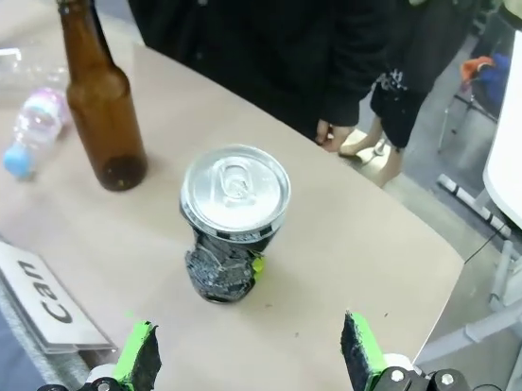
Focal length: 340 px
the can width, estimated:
5 centimetres
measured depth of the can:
17 centimetres
